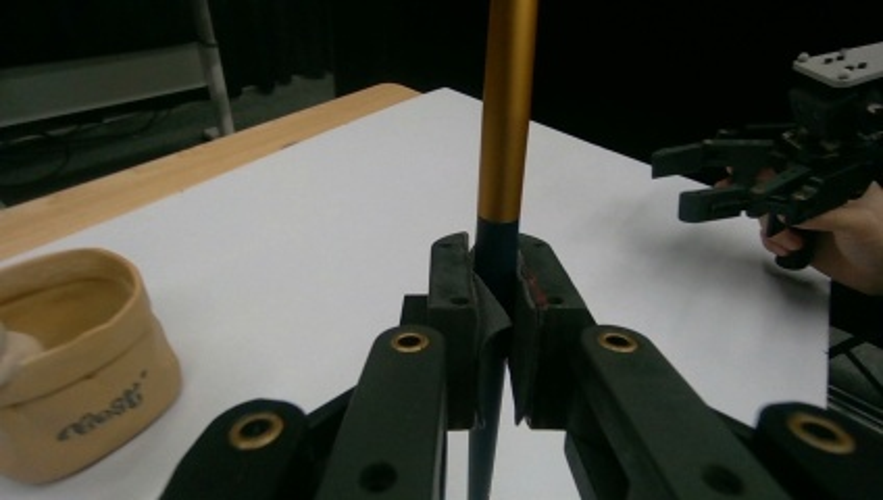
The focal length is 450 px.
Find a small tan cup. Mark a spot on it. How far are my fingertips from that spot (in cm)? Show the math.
Where the fingertips would meet: at (480, 280), depth ≈ 11.4 cm
Small tan cup: at (67, 348), depth ≈ 18.0 cm
Forward = object depth - fingertip depth = 18.0 - 11.4 = 6.6 cm
Right of the fingertips ≈ -16.0 cm
Down from the fingertips ≈ 3.2 cm
Total distance = √(forward² + right² + down²) = √(6.6² + (-16.0)² + 3.2²) = 17.6 cm
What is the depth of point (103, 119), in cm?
177.1
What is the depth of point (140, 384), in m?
0.215
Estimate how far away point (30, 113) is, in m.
1.308
